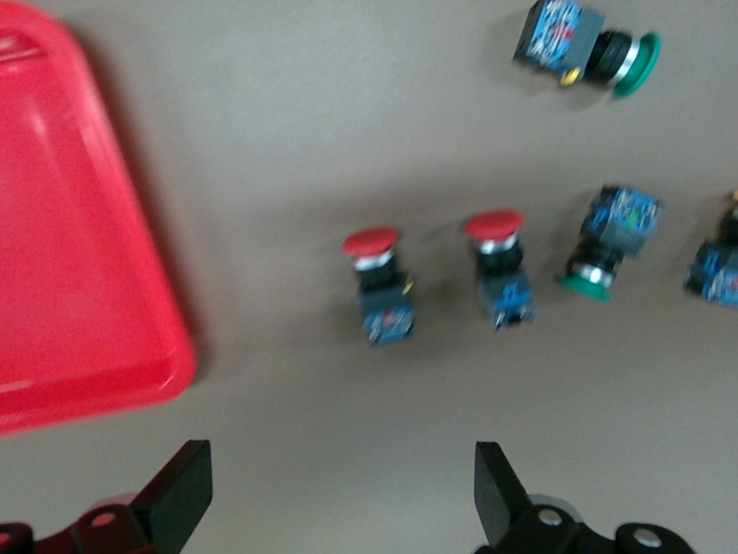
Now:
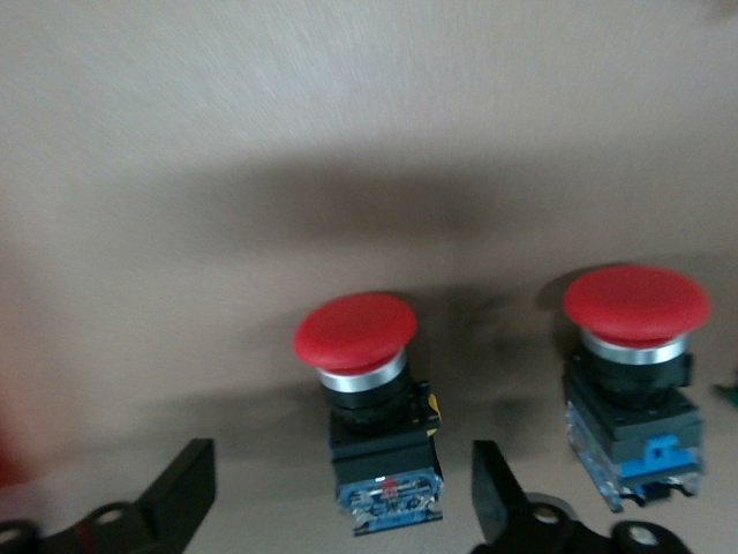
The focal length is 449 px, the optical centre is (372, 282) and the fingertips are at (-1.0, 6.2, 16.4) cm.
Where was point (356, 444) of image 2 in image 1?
[370, 293]
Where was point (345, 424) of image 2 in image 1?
[366, 286]
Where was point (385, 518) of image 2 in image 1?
[386, 337]
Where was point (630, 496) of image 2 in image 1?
[502, 323]
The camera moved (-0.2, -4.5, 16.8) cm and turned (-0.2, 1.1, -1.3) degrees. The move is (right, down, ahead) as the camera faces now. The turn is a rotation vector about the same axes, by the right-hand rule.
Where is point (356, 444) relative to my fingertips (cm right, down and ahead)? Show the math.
Match in image 1: (370, 293)
Lens distortion: small
Corrected for the turn = (370, 293) rotated by (0.2, -1.1, 1.3) degrees = (361, 291)
Disparity in y = 291 − 444 = -153 px
Pixels from centre = 291 − 282 = 9 px
Depth = (focal length × move down − pixels from centre × move ahead) ÷ disparity = (449 × (-4.5) − 9 × 16.8) ÷ (-153) = (-2020.5 − 151.2) ÷ (-153) = -2171.7 ÷ (-153) = 14.2 cm
Right of the camera = (x − centre x) × depth ÷ focal length = (356 − 372) × 14.2 ÷ 449 = -0.5 cm
Down from the camera = (y − centre y) × depth ÷ focal length = (444 − 282) × 14.2 ÷ 449 = 5.1 cm
Offset = (right, down, depth) − fingertips = (-0.5, 5.1, 14.2) − (-1.0, 6.2, 16.4) = (0.5, -1.1, -2.2) cm
Between the fingers? maybe
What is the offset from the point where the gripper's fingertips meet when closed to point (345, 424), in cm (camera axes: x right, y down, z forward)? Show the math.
Match in image 1: (366, 286)
Lens distortion: small
Corrected for the turn = (366, 286) rotated by (0.2, -1.1, 1.3) degrees = (357, 284)
Disparity in y = 284 − 424 = -140 px
Pixels from centre = 284 − 282 = 2 px
Depth = (focal length × move down − pixels from centre × move ahead) ÷ disparity = (449 × (-4.5) − 2 × 16.8) ÷ (-140) = (-2020.5 − 33.6) ÷ (-140) = -2054.1 ÷ (-140) = 14.7 cm
Right of the camera = (x − centre x) × depth ÷ focal length = (345 − 372) × 14.7 ÷ 449 = -0.9 cm
Down from the camera = (y − centre y) × depth ÷ focal length = (424 − 282) × 14.7 ÷ 449 = 4.6 cm
Offset = (right, down, depth) − fingertips = (-0.9, 4.6, 14.7) − (-1.0, 6.2, 16.4) = (0.1, -1.6, -1.7) cm
Between the fingers? maybe
